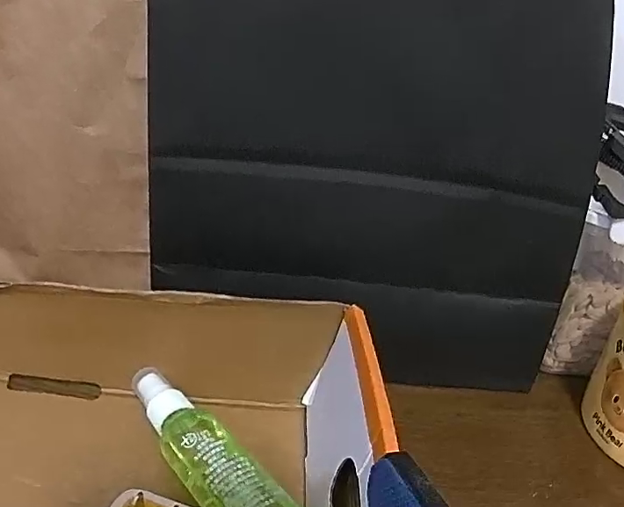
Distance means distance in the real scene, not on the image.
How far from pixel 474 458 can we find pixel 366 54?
8.56 inches

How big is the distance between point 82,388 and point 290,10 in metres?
0.23

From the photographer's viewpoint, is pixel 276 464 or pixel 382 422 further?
pixel 276 464

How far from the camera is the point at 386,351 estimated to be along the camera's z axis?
0.32 metres

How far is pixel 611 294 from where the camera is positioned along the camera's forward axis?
0.33 meters

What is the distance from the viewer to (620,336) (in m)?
0.29

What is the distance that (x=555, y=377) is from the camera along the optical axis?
35.2 centimetres

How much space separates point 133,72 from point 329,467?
0.25 m

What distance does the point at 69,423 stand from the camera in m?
0.26

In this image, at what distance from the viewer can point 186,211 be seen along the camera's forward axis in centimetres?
29.0

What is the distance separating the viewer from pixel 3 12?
0.28 m

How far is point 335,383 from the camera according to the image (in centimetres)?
25.5

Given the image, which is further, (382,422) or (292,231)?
(292,231)

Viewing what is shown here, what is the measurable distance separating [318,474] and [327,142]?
163 mm

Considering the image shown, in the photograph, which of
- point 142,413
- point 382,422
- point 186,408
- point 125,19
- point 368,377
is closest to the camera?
point 382,422

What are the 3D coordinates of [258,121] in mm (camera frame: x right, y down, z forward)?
(-25, -68, 273)

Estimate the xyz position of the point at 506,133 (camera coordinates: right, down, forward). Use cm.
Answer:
(10.7, -6.5, 27.4)

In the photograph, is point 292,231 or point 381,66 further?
point 292,231

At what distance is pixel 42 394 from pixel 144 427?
6.6 centimetres

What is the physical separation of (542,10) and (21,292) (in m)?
0.31

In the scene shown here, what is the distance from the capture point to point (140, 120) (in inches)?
12.32

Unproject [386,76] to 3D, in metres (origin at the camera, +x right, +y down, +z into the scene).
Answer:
(0.041, -0.089, 0.265)

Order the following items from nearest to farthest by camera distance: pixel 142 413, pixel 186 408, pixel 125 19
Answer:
pixel 186 408, pixel 142 413, pixel 125 19
